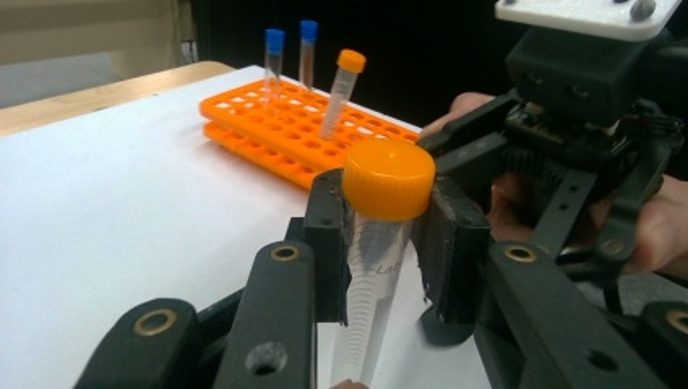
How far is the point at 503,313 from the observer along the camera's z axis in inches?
2.50

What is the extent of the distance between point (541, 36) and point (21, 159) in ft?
1.340

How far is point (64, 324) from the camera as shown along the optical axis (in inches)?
8.16

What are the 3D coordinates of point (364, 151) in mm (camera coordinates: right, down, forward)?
(6, -12, 95)

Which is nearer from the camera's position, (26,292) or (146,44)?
(26,292)

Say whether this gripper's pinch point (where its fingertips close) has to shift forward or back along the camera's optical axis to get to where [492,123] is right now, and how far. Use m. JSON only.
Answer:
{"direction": "forward", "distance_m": 0.063}

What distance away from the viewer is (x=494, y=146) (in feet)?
0.520

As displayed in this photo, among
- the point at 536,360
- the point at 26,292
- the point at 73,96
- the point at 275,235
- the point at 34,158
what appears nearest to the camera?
the point at 536,360

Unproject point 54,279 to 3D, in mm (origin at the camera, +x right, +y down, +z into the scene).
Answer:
(-190, 56, 229)

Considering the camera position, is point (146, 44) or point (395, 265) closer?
point (395, 265)

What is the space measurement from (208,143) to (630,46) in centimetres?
36.4

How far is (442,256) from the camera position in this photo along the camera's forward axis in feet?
0.271

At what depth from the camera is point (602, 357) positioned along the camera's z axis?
0.048 meters

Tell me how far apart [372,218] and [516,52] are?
0.097 m

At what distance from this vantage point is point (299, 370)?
4.7 cm

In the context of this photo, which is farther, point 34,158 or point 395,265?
point 34,158

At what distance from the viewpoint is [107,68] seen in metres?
1.995

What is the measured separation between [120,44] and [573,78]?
182.8 cm

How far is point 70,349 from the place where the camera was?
7.76 inches

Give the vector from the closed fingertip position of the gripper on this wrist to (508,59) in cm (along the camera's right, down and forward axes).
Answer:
(5.6, -5.6, 2.7)

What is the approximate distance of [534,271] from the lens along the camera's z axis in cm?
6.7

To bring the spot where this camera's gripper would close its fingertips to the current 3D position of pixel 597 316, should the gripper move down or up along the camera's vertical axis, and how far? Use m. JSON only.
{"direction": "down", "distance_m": 0.017}

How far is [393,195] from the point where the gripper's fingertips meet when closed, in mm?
25

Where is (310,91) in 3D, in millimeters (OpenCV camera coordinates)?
(-38, -120, 409)

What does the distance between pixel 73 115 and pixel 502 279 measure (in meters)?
0.513

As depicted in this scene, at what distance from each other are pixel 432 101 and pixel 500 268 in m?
1.018

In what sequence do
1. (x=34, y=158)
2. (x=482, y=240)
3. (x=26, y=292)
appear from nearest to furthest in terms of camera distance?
1. (x=482, y=240)
2. (x=26, y=292)
3. (x=34, y=158)
